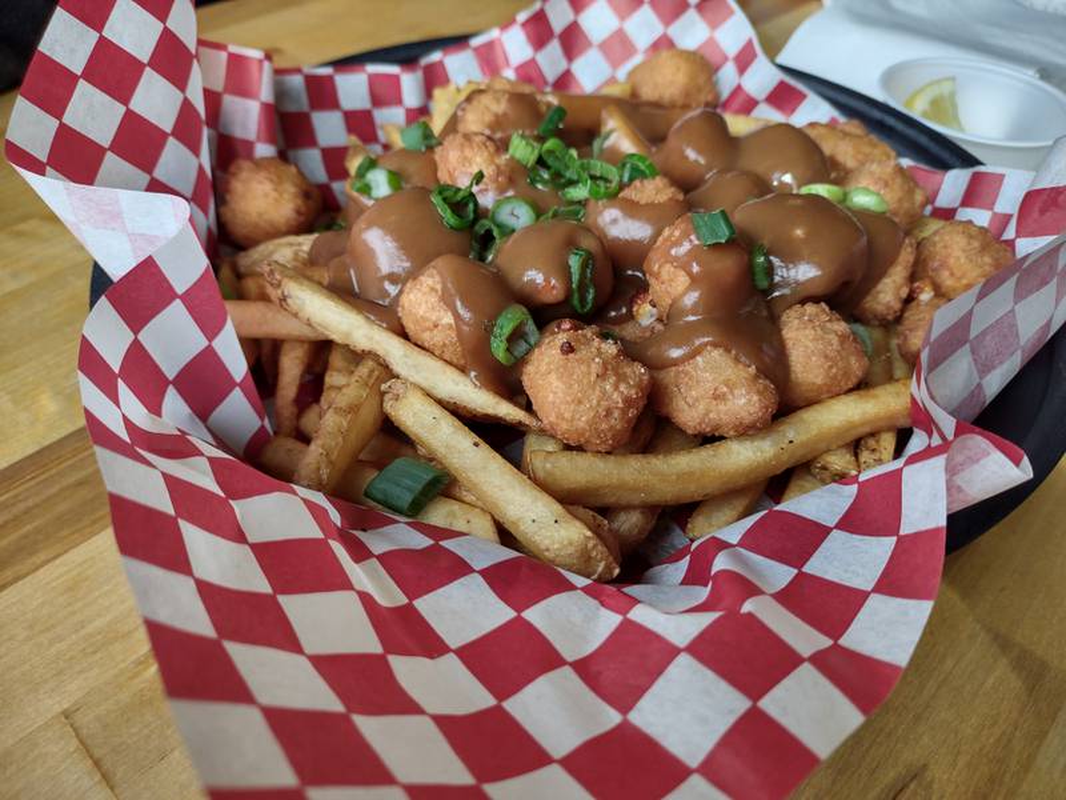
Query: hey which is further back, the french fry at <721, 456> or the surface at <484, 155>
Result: surface at <484, 155>
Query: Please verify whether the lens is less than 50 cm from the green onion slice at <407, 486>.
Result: Yep
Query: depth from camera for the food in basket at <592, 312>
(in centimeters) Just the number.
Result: 26.8
